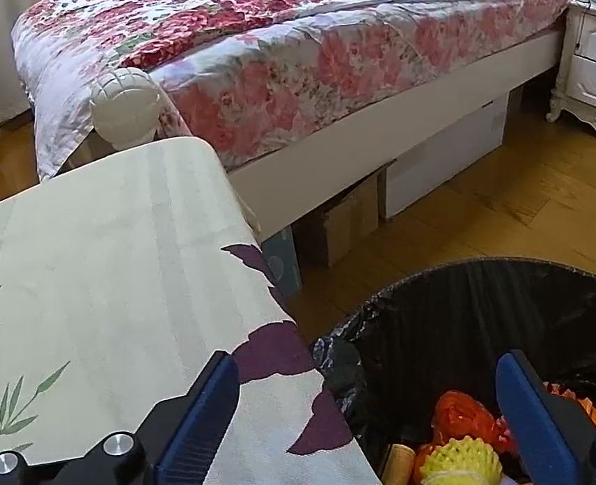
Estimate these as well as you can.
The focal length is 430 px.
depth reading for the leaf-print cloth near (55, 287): 215 millimeters.
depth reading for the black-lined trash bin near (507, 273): 280 millimeters.
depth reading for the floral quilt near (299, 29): 650 millimeters.
